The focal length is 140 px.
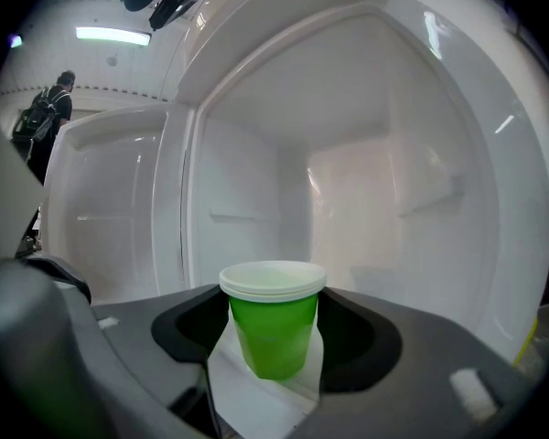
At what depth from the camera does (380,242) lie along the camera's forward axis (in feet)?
0.546

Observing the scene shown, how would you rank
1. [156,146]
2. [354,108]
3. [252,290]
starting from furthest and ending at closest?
[156,146] > [354,108] > [252,290]

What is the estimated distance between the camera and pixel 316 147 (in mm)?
231

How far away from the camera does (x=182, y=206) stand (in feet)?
0.520

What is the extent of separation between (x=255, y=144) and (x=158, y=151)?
0.157 metres

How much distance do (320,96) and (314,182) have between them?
0.441 ft

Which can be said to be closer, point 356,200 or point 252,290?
point 252,290

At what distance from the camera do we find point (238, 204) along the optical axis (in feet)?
0.659

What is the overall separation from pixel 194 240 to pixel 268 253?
126 mm

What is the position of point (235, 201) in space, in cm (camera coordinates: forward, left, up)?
(19.8, 5.7, 2.6)

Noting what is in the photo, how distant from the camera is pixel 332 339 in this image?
6.5 cm

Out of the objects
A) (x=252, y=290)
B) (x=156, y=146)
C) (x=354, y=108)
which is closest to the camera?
(x=252, y=290)

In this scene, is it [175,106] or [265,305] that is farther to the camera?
[175,106]

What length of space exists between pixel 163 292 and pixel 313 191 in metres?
0.275

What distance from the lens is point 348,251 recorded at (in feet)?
0.641

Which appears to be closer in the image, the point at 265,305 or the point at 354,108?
the point at 265,305

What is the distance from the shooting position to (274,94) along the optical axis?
0.138 meters

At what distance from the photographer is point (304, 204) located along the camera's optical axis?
0.243 meters

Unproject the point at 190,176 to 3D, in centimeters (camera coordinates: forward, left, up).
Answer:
(15.9, 10.9, 5.6)

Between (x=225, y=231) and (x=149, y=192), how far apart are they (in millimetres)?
134

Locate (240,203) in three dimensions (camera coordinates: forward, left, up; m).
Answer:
(0.204, 0.052, 0.024)

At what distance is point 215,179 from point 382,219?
239 millimetres

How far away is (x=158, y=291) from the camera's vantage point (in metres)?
0.137
